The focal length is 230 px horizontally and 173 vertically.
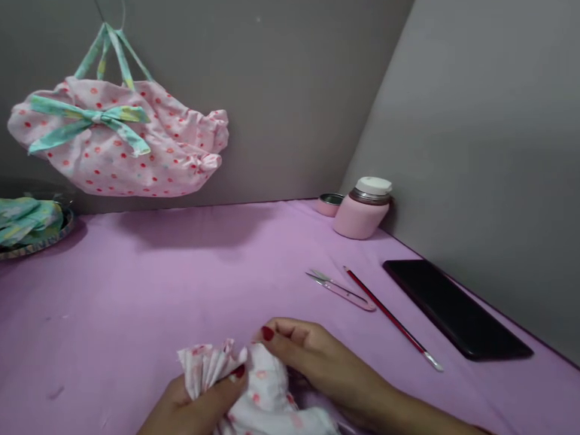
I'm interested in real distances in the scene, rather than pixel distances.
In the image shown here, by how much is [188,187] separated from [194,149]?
0.09 m

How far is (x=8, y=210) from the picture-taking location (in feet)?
0.93

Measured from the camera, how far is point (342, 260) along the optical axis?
448 millimetres

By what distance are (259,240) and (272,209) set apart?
0.15 meters

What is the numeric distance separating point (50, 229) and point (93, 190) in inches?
7.08

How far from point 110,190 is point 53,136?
0.11 metres

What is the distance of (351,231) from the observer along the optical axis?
50.1 centimetres

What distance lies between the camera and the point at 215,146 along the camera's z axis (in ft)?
1.22

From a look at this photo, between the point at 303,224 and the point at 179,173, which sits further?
the point at 303,224

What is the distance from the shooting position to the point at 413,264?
46.5cm

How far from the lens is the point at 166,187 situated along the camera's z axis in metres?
0.31

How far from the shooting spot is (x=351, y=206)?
0.48 m

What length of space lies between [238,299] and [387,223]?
0.36 metres

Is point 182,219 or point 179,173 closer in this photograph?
point 179,173

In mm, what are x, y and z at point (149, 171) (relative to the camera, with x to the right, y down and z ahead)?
(-188, -83, 278)

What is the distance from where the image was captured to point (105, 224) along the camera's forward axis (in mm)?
421

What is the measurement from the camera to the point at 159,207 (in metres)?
0.50

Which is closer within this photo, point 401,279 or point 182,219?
point 401,279

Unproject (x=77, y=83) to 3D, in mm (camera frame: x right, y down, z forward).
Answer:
(-248, -212, 211)

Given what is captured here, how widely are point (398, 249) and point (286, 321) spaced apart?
0.32 m

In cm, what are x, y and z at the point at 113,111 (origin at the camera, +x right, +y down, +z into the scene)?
(-19.8, -16.0, 21.6)
